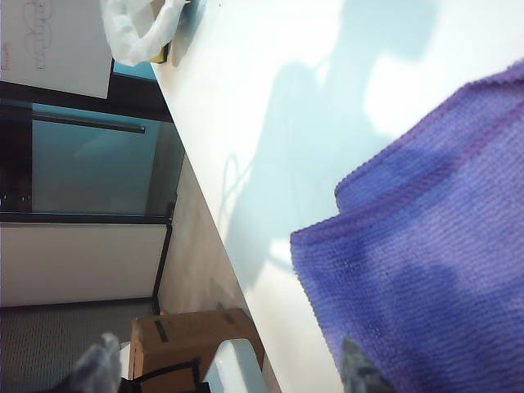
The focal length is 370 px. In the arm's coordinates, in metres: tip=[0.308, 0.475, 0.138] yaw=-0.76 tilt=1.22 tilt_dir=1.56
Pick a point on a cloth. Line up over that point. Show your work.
Cloth: pixel (413, 273)
Where the gripper would land: (439, 326)
Offset right in the picture ≈ -0.009 m
Offset up in the picture ≈ 0.018 m
Picture right, in the arm's axes = (cos(yaw), sin(yaw)) = (cos(-0.76), sin(-0.76)) = (0.725, -0.689)
Picture up, in the arm's axes = (-sin(yaw), cos(yaw)) = (0.689, 0.725)
Move = offset right × picture right + offset up × picture up = -0.009 × (0.725, -0.689) + 0.018 × (0.689, 0.725) = (0.006, 0.019) m
Target = tip + move = (0.308, 0.475) + (0.006, 0.019) = (0.314, 0.494) m
Length of the move = √(0.006² + 0.019²) = 0.01992 m
Already lined up (within 0.02 m)? 0.01992 < 0.02, so yes
